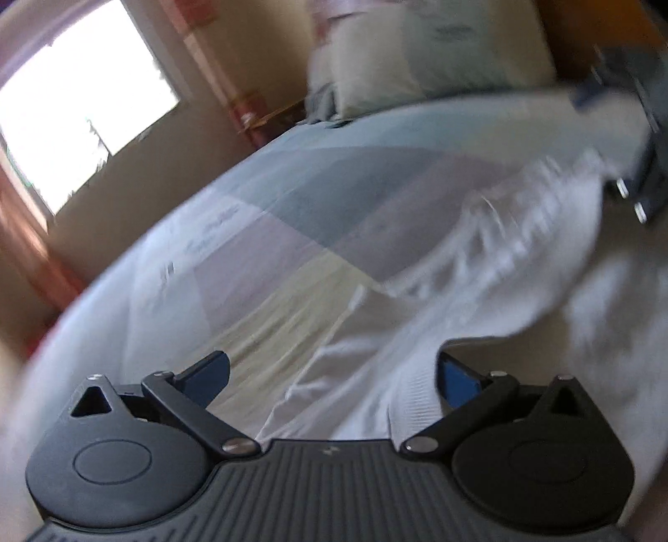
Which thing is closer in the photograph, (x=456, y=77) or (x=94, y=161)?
(x=456, y=77)

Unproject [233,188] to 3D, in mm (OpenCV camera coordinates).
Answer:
(-297, -285, 897)

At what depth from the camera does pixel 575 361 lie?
144mm

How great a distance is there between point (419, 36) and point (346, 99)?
1.037 ft

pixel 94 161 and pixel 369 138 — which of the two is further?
pixel 94 161

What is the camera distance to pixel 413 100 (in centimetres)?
68.3

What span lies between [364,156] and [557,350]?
49.8 cm

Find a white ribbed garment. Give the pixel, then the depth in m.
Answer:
(493,249), 0.242 m

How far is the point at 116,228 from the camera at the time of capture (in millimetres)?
1794

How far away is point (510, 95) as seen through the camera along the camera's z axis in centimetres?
48.9

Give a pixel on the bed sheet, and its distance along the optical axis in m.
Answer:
[334, 183], 0.515 m

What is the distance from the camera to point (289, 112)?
1517mm

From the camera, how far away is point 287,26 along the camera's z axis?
4.539 ft

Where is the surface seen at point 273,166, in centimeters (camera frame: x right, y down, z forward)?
(-16.3, -33.1, 84.7)

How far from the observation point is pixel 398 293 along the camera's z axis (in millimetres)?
264

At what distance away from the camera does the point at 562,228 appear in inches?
8.53

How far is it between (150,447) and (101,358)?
617 millimetres

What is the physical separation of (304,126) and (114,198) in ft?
4.982

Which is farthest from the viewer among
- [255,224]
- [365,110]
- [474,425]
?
[365,110]
